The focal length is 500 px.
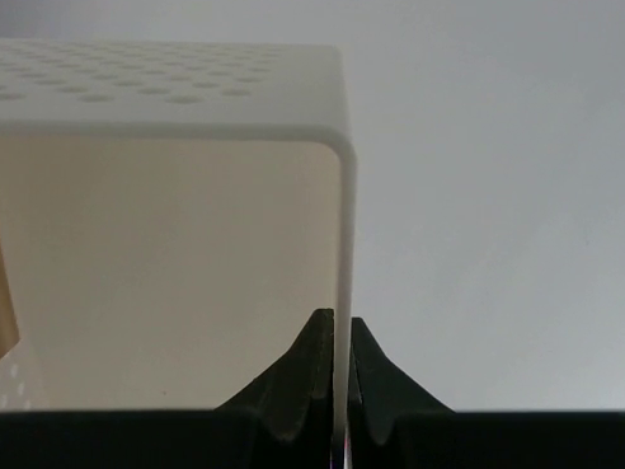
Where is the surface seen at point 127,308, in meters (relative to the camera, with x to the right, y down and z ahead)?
(-0.075, 0.030, 0.206)

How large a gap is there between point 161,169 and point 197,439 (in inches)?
6.44

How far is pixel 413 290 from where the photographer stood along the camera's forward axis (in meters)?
0.549

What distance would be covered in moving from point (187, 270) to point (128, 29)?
33.3 cm

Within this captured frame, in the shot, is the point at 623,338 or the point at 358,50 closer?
the point at 358,50

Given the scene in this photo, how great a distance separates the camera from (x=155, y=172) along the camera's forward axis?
0.186 m

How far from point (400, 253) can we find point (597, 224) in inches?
8.70

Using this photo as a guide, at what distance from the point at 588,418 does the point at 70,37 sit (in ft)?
1.660

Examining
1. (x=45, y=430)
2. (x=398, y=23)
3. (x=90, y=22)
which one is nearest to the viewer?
(x=45, y=430)

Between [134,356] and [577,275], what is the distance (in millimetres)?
502

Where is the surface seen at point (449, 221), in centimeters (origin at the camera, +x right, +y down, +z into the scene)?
(14.6, -1.3, 52.7)

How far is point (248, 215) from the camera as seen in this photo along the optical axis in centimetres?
19.2

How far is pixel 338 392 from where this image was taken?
0.306ft

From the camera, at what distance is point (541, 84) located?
489 mm

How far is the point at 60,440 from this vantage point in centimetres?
3.4

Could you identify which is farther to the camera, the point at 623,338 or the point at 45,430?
the point at 623,338

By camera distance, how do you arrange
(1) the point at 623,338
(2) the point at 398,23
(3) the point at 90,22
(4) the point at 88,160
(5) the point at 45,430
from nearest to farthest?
(5) the point at 45,430, (4) the point at 88,160, (3) the point at 90,22, (2) the point at 398,23, (1) the point at 623,338

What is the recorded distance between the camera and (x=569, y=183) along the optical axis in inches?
20.34

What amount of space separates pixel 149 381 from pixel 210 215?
83 millimetres

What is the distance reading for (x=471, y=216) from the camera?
0.526 metres

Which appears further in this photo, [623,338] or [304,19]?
[623,338]

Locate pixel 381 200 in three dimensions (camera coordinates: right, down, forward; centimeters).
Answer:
(7.2, -3.5, 51.8)

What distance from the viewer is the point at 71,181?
0.617 feet
